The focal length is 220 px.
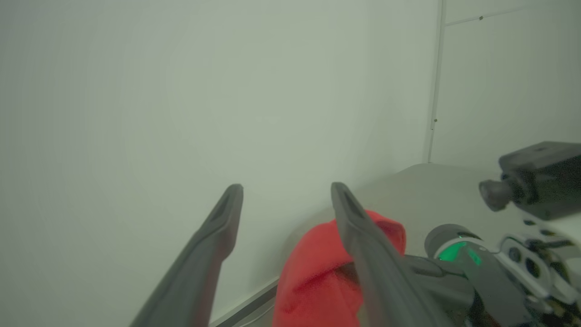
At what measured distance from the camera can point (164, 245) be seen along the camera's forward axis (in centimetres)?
52.9

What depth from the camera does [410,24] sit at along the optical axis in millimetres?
1053

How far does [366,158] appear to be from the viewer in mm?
1032

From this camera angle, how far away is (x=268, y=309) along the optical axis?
754mm

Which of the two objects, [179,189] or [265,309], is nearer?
[179,189]

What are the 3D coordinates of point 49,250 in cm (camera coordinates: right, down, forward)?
(-44.7, 14.5, 38.1)

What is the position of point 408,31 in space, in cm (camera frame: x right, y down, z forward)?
(57.2, -69.1, 105.7)

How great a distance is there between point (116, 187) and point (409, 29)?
1.341 m

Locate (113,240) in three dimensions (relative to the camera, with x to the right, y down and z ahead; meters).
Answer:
(-0.375, 0.145, 0.453)

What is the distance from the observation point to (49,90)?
1.127ft

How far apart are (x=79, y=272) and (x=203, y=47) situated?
0.539 meters

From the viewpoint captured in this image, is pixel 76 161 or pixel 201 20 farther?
pixel 201 20

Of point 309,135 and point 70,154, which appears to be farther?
point 309,135

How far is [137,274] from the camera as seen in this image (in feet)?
1.637

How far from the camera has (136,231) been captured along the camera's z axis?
48.1cm

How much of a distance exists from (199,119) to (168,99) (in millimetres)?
78

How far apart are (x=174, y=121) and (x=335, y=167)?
24.10 inches

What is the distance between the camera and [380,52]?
36.81 inches

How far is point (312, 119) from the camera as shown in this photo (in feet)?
2.517

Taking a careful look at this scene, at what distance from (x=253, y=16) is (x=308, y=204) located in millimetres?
623

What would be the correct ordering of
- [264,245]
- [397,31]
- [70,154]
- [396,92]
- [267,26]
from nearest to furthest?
1. [70,154]
2. [267,26]
3. [264,245]
4. [397,31]
5. [396,92]

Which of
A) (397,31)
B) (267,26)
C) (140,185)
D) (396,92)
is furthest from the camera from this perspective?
(396,92)

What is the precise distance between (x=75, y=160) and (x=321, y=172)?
0.695 m
